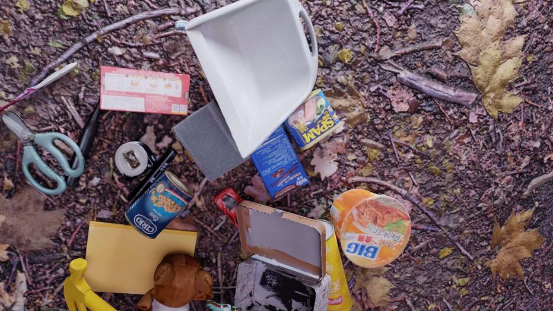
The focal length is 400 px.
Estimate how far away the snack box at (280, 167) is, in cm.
80.2
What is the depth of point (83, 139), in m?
0.707
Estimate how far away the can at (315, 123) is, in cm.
78.8
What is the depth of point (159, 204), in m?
0.711
